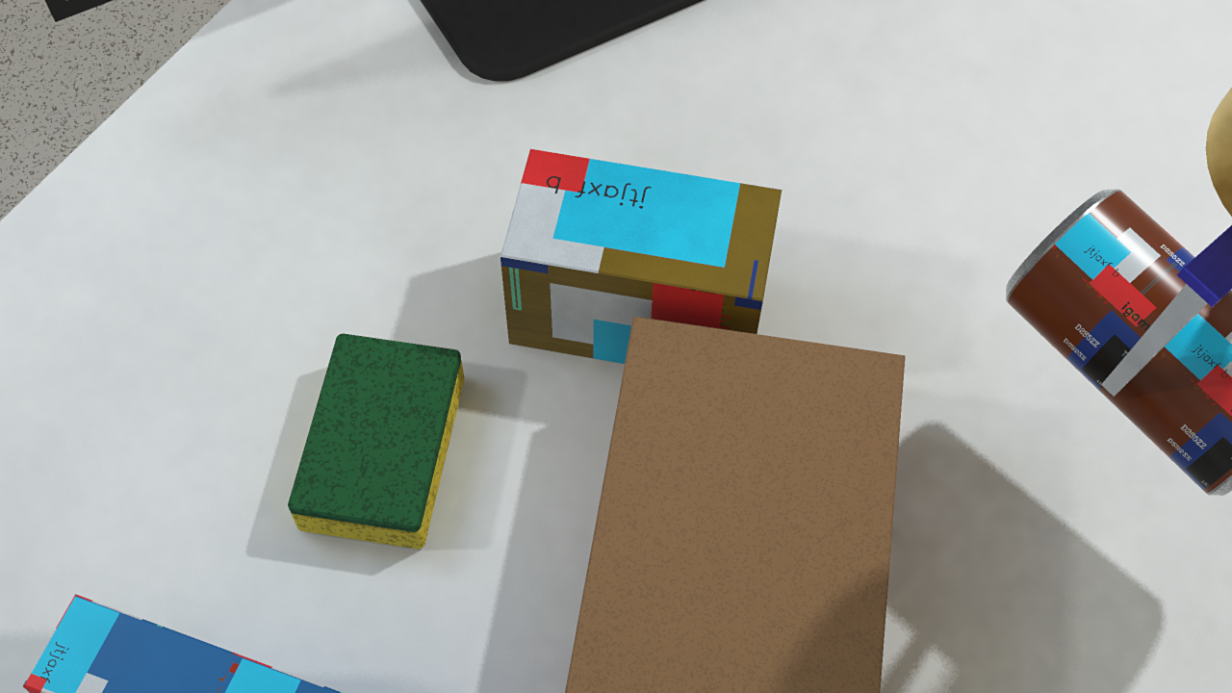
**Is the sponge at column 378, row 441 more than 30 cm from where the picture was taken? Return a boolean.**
true

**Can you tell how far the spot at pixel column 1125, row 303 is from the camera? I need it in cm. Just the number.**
59.9

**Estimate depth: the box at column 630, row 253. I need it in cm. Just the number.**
68.8

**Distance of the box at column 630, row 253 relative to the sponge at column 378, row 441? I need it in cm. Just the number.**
14.6

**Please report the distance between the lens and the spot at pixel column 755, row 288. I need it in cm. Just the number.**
67.9

